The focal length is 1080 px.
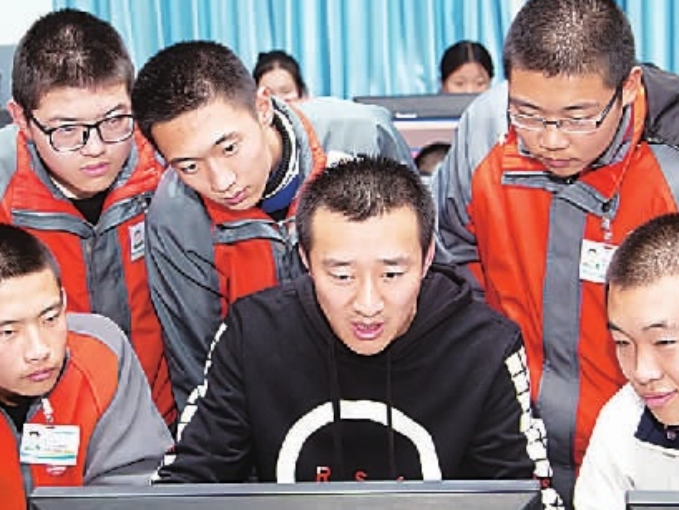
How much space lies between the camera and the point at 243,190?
1.87 m

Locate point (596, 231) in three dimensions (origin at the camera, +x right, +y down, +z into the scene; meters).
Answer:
(0.47, -0.04, 1.98)

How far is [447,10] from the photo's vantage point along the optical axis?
534cm

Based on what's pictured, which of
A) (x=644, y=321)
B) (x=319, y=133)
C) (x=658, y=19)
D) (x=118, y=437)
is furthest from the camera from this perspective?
(x=658, y=19)

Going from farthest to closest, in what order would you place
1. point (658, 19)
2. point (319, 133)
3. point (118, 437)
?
1. point (658, 19)
2. point (319, 133)
3. point (118, 437)

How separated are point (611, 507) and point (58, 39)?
1244mm

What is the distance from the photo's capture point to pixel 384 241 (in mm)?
1612

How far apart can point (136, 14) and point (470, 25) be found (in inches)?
65.7

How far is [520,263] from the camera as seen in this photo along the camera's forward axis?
6.72 feet

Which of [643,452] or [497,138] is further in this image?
[497,138]

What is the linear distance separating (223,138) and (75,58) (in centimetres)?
33

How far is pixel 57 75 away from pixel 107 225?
305 mm

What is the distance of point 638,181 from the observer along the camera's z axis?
1944mm

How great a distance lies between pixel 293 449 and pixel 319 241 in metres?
0.34

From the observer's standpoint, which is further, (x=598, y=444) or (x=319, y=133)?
(x=319, y=133)

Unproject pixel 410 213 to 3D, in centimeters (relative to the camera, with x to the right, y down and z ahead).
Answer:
(11, -6, 166)

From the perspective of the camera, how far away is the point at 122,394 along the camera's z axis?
6.01ft

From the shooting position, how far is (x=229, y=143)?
6.06 feet

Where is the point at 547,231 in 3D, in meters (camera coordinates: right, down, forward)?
(0.38, -0.04, 2.01)

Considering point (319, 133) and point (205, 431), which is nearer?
point (205, 431)

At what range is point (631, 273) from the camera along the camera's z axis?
154 cm

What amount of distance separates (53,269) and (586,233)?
95 centimetres

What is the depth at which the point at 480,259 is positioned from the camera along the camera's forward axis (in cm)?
213
